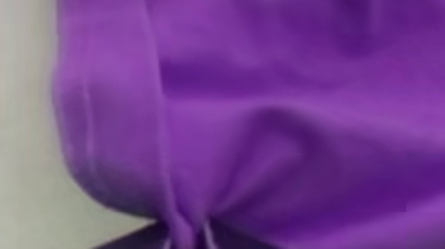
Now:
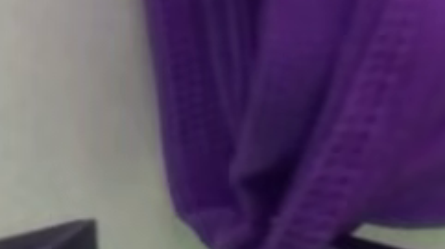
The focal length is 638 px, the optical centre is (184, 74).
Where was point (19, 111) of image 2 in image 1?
out of view
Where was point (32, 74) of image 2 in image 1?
out of view
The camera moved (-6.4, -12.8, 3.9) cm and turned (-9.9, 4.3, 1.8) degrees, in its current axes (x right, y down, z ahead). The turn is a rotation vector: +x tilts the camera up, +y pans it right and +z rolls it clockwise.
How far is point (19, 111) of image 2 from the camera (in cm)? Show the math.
Match in image 1: out of view, so can't triangulate
Depth by eye ≈ 12.0 cm
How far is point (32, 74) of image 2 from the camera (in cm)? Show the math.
Match in image 1: out of view, so can't triangulate
Depth by eye ≈ 12.0 cm
